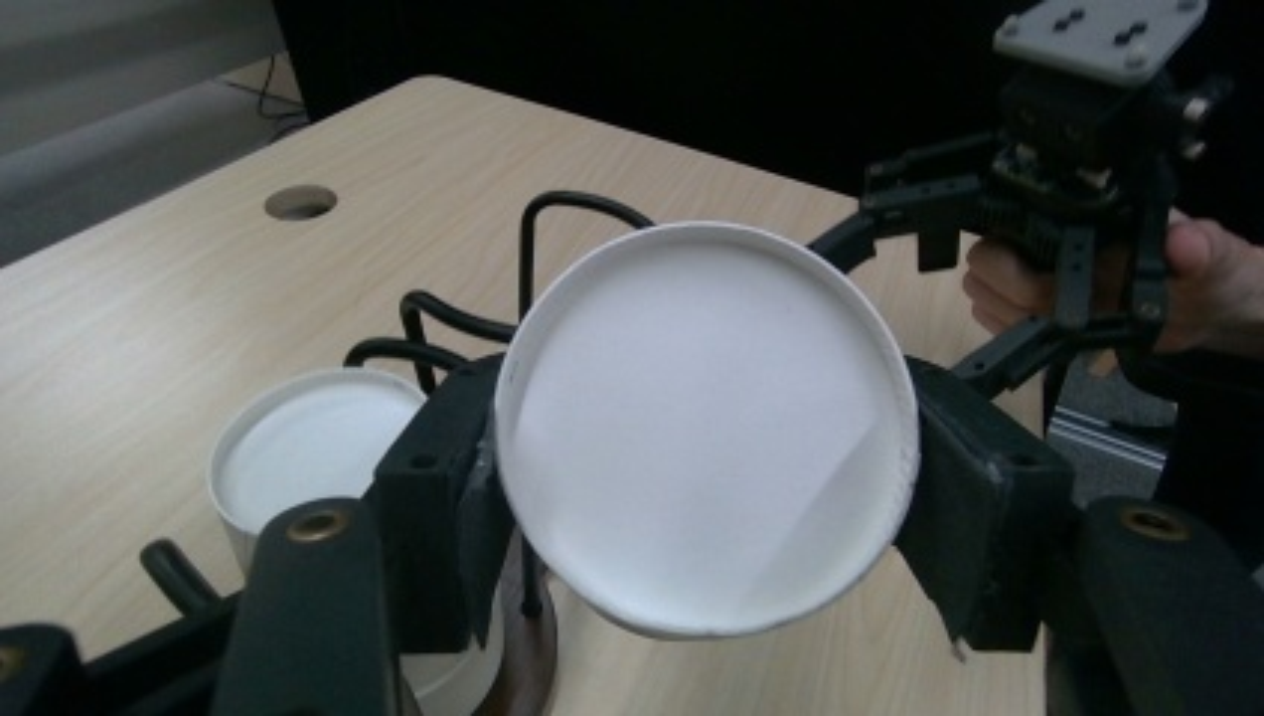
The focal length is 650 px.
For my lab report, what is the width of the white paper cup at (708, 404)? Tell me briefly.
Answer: roughly 5.2 centimeters
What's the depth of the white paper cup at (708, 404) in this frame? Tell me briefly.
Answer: Close to 8.4 centimeters.
